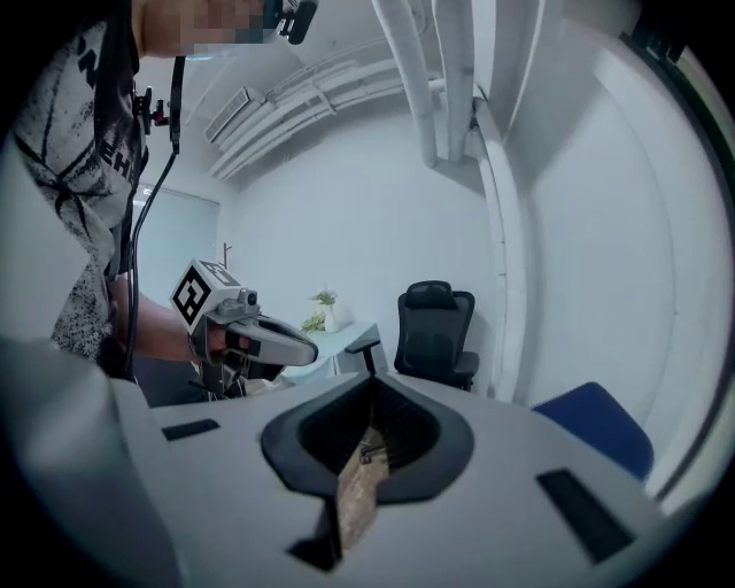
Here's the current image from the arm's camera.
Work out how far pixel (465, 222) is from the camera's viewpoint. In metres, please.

1.11 m.

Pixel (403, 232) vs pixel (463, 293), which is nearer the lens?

Pixel (463, 293).

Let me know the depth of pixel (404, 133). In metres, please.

1.23 m.

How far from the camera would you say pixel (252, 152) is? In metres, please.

1.56 m.

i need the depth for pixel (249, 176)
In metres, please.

2.10 m.

